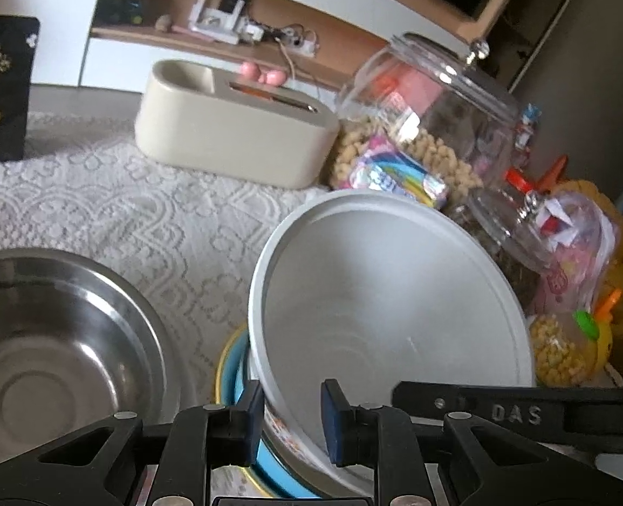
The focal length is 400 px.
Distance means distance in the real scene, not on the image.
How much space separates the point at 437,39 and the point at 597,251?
5.768 ft

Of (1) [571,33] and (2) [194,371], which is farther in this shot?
(1) [571,33]

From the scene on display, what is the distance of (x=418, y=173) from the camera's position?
443mm

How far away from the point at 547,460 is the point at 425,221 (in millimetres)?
149

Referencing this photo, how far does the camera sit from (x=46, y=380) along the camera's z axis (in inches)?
8.36

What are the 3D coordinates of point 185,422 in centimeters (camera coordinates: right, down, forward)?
(-3.0, 3.9, 8.5)

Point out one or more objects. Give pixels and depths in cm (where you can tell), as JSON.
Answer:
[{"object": "empty steel bowl", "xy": [26, 362], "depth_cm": 21.1}, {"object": "beige oval box", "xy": [236, 124], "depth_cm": 43.9}, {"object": "lace cloth", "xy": [117, 205]}, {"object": "white bowl", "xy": [392, 302], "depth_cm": 20.1}]

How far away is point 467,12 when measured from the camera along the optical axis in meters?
1.77

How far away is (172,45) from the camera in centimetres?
139.5

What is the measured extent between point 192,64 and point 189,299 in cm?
32.7

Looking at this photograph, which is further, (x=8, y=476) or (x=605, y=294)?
(x=605, y=294)

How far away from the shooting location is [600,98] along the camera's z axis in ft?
8.09

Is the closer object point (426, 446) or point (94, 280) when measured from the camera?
point (426, 446)

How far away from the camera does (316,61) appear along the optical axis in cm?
197.8

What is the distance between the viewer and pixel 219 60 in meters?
1.52

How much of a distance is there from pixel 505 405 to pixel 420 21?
1994 millimetres

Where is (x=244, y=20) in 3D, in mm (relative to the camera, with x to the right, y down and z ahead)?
(-306, -1126, 1693)

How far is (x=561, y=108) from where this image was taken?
244.5cm
